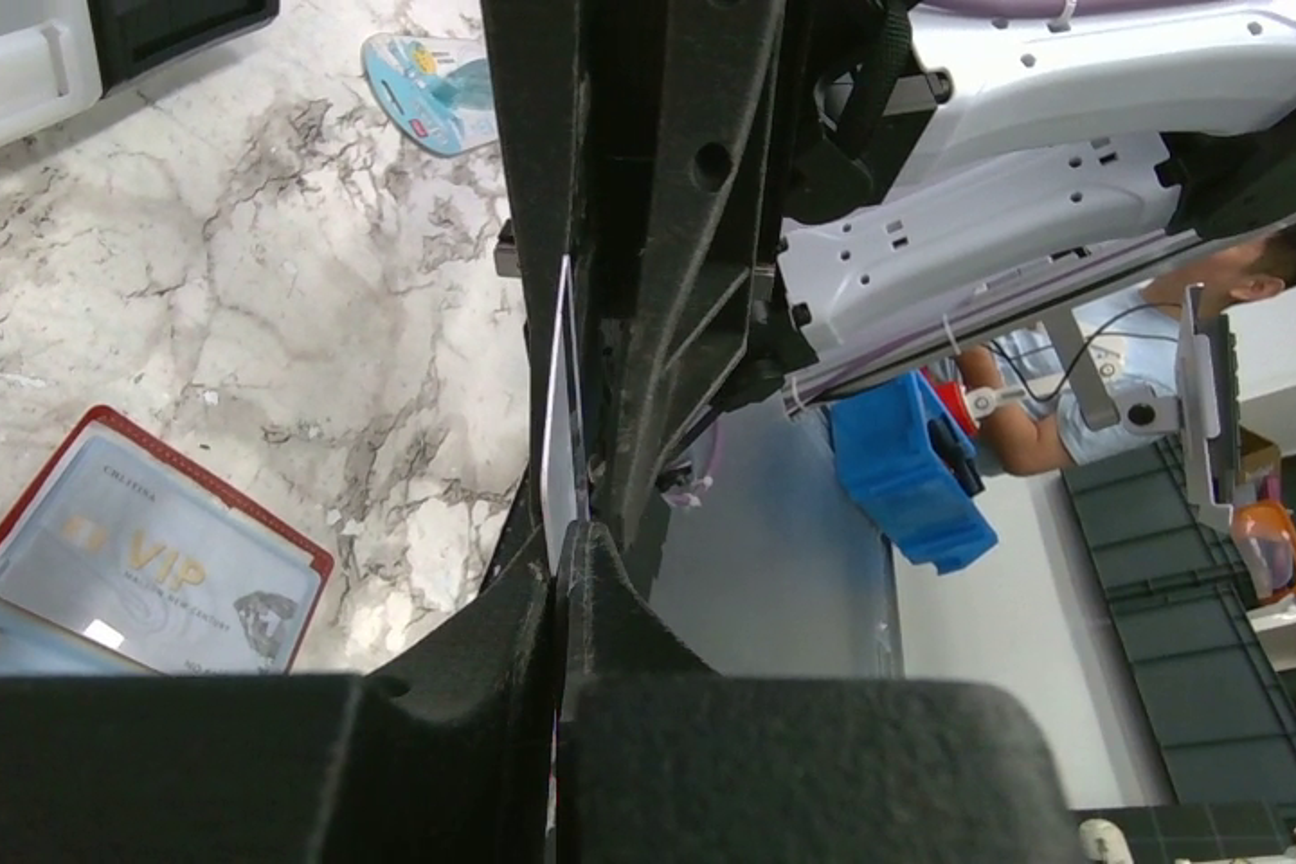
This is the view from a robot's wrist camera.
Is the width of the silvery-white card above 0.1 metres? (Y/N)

N

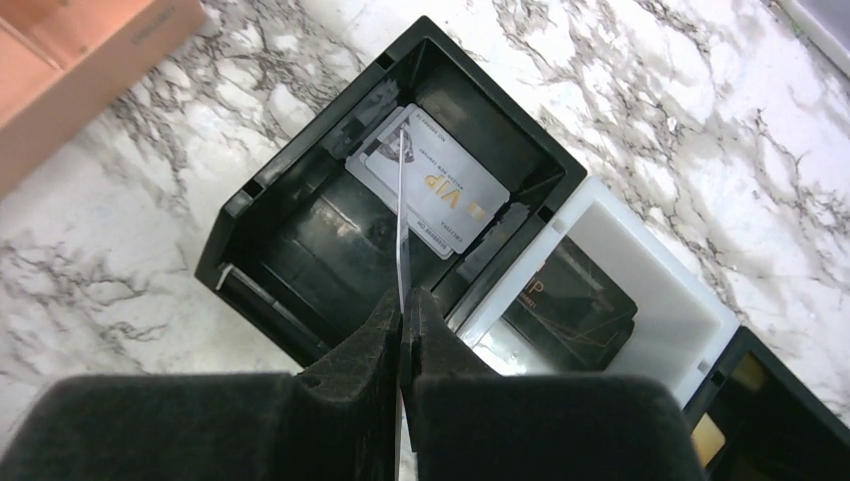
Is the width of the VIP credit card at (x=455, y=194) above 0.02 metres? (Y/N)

Y

